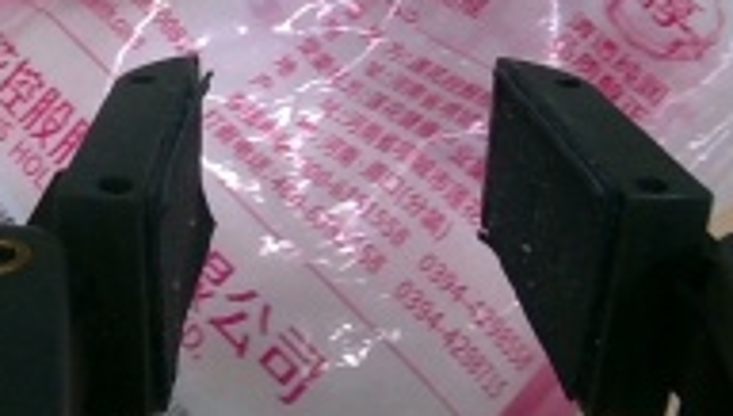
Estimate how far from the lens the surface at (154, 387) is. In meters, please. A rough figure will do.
About 0.08 meters
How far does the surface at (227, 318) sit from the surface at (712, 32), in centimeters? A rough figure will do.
About 9 centimeters
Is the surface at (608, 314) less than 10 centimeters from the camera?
Yep
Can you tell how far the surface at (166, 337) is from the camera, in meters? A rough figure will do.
About 0.08 meters
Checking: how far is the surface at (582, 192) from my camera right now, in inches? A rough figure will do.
About 3 inches
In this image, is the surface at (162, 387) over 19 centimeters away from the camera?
Nope
